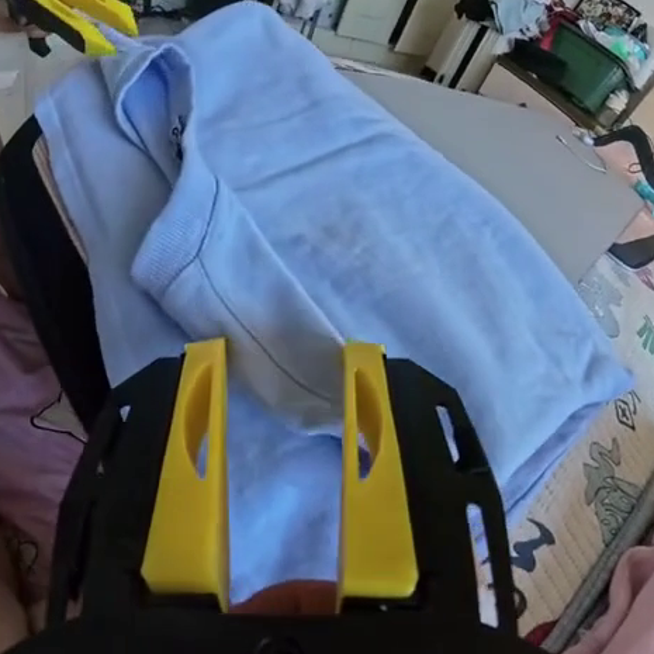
Estimate how far from the lens the spot at (592, 127) is. Report lengths in millimetres. Number only.
1561

I want to know how far the spot at (585, 267) is from the camera. Report lengths in millimetres. Number only.
451

Depth reading at the spot at (584, 259) in millimetres? Number only.
464

Quick one: depth of the spot at (10, 76) in millimetres? Number only.
1189

In terms of distance to the camera, which is greater: the spot at (585, 101) or the spot at (552, 124)?
spot at (585, 101)

please estimate depth for the spot at (3, 82)
Report lengths in millimetres. Number only.
1154

how far apart the spot at (585, 267) and the spot at (584, 259)
Report lengths in millimetres. Number only.
20

